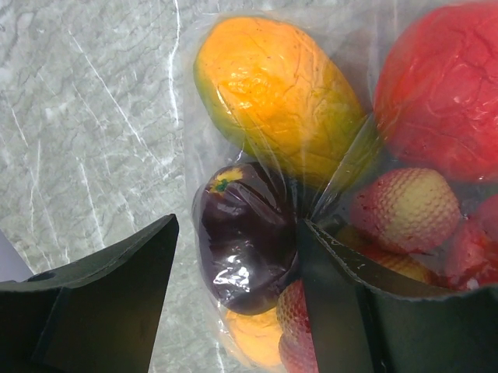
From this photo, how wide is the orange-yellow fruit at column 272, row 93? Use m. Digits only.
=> 0.081
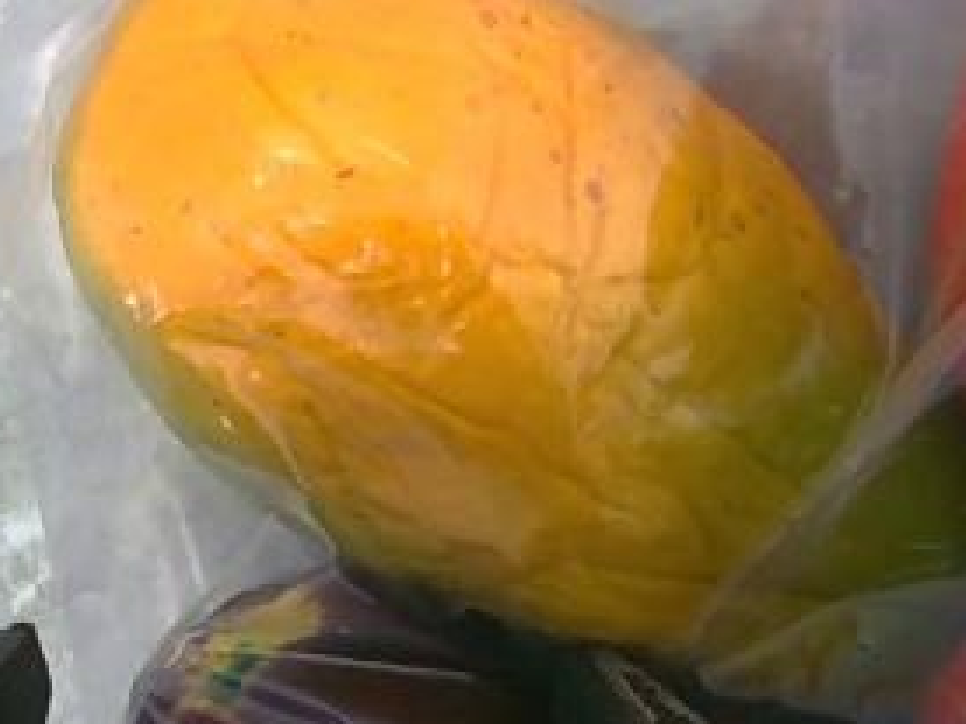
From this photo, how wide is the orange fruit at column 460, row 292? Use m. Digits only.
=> 0.053
